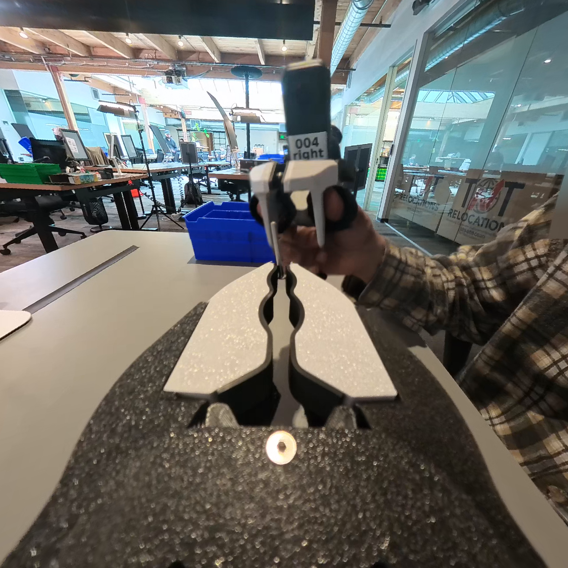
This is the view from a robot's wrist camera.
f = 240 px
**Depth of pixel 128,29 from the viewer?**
Roughly 326 cm.

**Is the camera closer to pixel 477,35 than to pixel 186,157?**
Yes.

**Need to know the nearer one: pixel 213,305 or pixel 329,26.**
Pixel 213,305.

